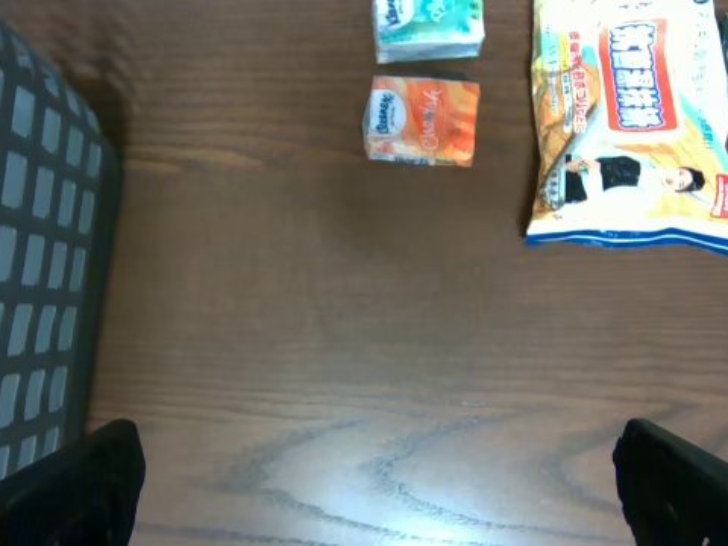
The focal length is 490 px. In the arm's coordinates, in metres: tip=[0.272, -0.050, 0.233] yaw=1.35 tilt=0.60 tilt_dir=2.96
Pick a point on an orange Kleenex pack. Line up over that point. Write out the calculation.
Orange Kleenex pack: at (422, 108)
Spot straight below the gripper: (382, 374)
Gap right in the picture ≈ 0.026 m
Gap up in the picture ≈ 0.174 m
Picture right, in the arm's axes = (cos(yaw), sin(yaw)) = (cos(1.35), sin(1.35)) = (0.219, 0.976)
Picture up, in the arm's axes = (-sin(yaw), cos(yaw)) = (-0.976, 0.219)
Move = gap right × picture right + gap up × picture up = 0.026 × (0.219, 0.976) + 0.174 × (-0.976, 0.219) = (-0.164, 0.063) m
New position = tip + move = (0.272, -0.050) + (-0.164, 0.063) = (0.108, 0.013) m
Length of the move = √((-0.164)² + 0.063²) = 0.176 m
Lined up before the move (within 0.02 m)? 0.176 ≥ 0.02, so no
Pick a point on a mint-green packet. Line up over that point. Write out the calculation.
Mint-green packet: at (425, 29)
Spot straight below the gripper: (382, 374)
Gap right in the picture ≈ 0.028 m
Gap up in the picture ≈ 0.229 m
Picture right, in the arm's axes = (cos(yaw), sin(yaw)) = (cos(1.35), sin(1.35)) = (0.219, 0.976)
Picture up, in the arm's axes = (-sin(yaw), cos(yaw)) = (-0.976, 0.219)
Move = gap right × picture right + gap up × picture up = 0.028 × (0.219, 0.976) + 0.229 × (-0.976, 0.219) = (-0.217, 0.077) m
New position = tip + move = (0.272, -0.050) + (-0.217, 0.077) = (0.055, 0.027) m
Length of the move = √((-0.217)² + 0.077²) = 0.230 m
Lined up before the move (within 0.02 m)? 0.230 ≥ 0.02, so no
